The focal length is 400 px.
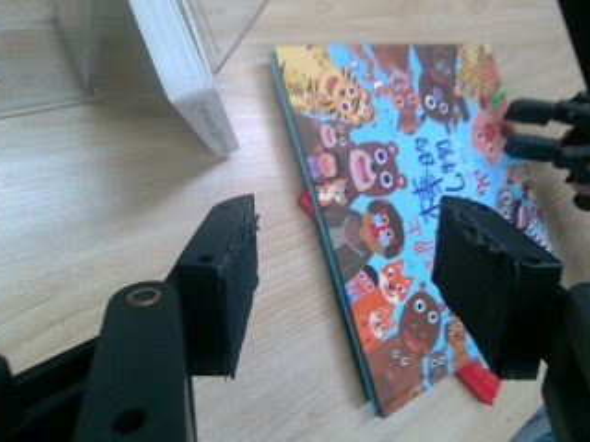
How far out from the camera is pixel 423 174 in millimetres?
323

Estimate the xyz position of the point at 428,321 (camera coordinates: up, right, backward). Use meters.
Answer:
(-0.077, 0.102, -0.301)

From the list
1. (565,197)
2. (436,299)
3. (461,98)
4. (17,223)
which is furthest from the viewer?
(565,197)

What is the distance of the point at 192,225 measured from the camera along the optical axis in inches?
9.82

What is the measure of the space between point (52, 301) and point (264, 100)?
182mm

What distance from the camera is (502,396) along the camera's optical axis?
1.172 feet

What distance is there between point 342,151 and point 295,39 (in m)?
0.100

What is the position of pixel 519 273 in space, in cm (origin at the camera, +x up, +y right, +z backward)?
(-0.9, 4.0, -6.9)

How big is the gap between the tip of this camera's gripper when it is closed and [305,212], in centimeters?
17.8

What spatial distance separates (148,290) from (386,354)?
240 millimetres

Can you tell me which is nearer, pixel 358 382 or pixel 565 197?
pixel 358 382

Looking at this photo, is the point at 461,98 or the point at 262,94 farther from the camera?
the point at 461,98

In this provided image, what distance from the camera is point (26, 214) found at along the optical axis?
0.210 metres

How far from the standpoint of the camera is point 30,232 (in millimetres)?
210

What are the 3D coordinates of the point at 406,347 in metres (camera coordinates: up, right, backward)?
(-0.091, 0.081, -0.287)

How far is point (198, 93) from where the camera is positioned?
13.6cm

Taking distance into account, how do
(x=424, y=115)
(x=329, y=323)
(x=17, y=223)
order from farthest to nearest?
(x=424, y=115), (x=329, y=323), (x=17, y=223)

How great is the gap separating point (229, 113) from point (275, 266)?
108 millimetres

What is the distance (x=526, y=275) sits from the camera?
0.069 meters

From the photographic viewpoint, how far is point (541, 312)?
7.1 cm

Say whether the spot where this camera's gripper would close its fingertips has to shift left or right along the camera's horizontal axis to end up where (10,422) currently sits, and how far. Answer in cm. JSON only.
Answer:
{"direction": "left", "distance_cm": 5.3}

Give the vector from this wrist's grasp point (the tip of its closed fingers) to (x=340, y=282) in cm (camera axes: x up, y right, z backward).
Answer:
(-4.0, 1.8, -16.3)

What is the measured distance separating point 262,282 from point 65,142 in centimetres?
14.1

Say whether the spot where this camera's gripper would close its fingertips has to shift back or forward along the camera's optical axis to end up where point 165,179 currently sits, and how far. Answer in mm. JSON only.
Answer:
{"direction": "forward", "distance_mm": 135}

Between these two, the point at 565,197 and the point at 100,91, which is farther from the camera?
the point at 565,197

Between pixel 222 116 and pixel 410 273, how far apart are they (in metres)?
0.191

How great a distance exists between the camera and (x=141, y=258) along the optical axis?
9.15 inches
